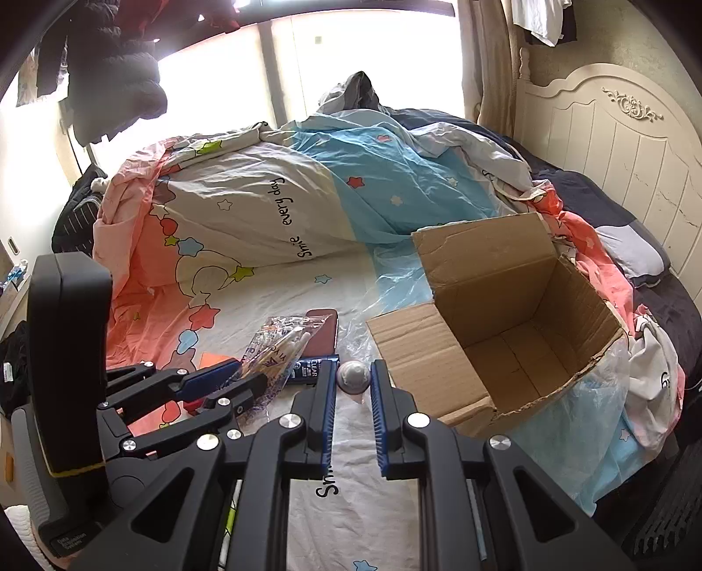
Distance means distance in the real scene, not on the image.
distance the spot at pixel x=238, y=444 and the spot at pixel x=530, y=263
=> 398 millimeters
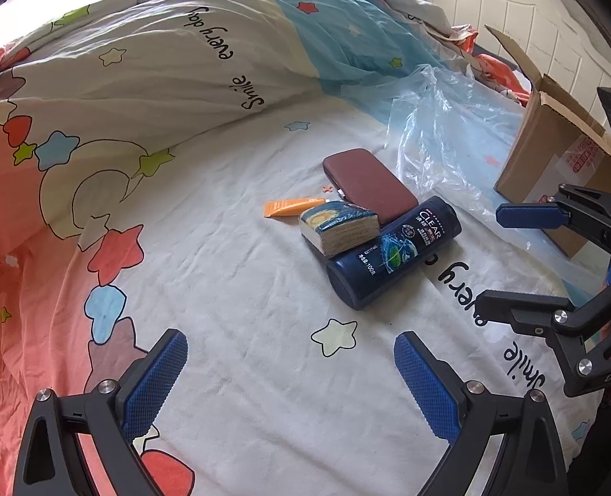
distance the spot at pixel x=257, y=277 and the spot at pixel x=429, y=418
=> 163 millimeters
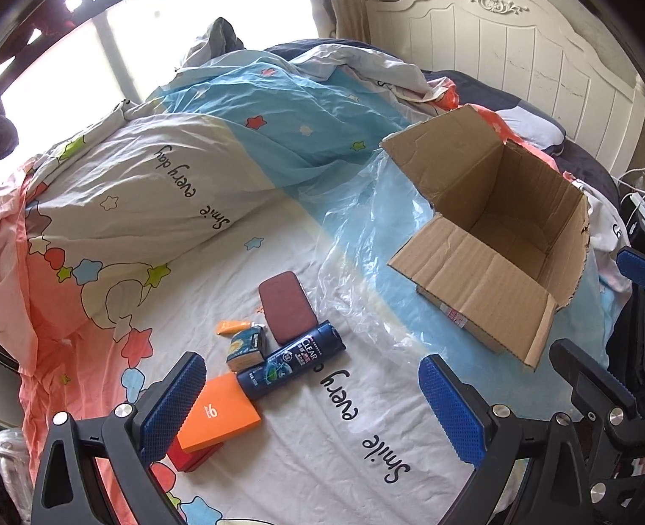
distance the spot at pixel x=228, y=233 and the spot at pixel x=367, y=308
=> 301 millimeters
